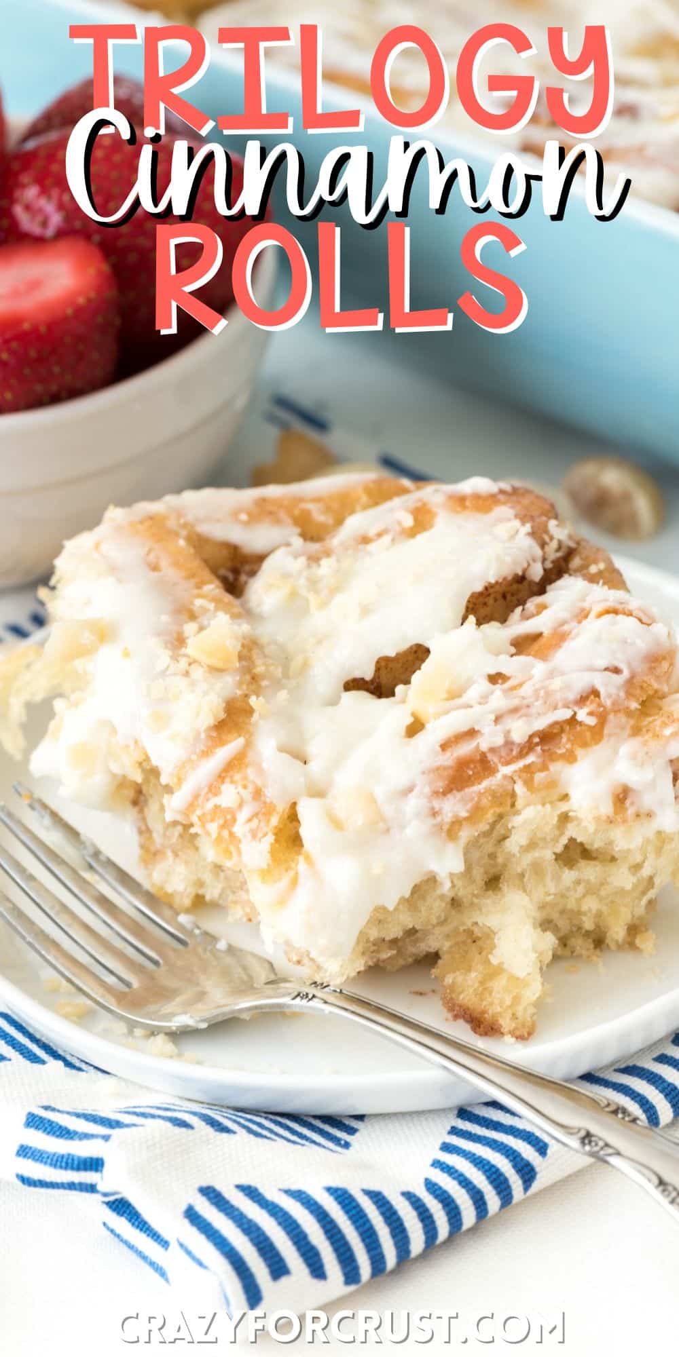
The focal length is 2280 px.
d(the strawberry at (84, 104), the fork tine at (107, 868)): 186 mm
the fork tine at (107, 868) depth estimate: 385 mm
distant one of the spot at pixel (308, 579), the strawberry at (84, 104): the strawberry at (84, 104)
